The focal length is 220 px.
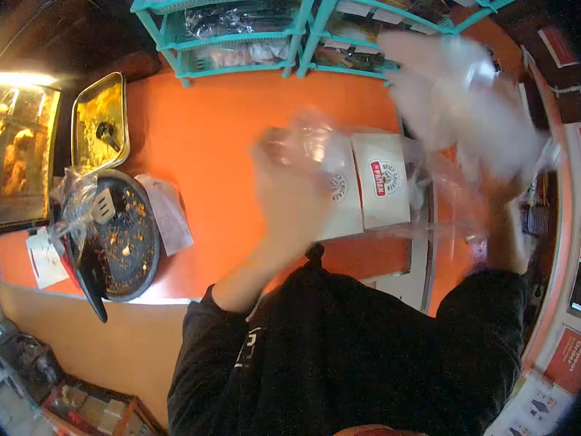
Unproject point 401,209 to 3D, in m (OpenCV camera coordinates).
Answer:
(0.219, -0.019, 0.401)

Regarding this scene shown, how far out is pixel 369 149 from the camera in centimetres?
38.4

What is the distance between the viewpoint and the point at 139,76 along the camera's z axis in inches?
16.86

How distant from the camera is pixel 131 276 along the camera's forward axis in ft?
1.504

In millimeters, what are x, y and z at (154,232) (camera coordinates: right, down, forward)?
(-318, 31, 454)

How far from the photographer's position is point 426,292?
557 millimetres

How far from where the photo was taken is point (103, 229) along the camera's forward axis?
17.58 inches

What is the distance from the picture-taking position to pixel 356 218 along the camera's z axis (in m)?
0.389

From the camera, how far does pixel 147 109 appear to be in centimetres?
46.8

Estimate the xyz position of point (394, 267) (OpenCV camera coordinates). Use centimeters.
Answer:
(29.5, 13.7, 57.4)

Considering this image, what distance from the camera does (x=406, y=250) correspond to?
57.9 centimetres

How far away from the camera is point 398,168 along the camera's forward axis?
39.4 cm

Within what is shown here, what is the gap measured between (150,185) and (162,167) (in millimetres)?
81

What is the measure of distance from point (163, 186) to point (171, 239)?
0.129 metres
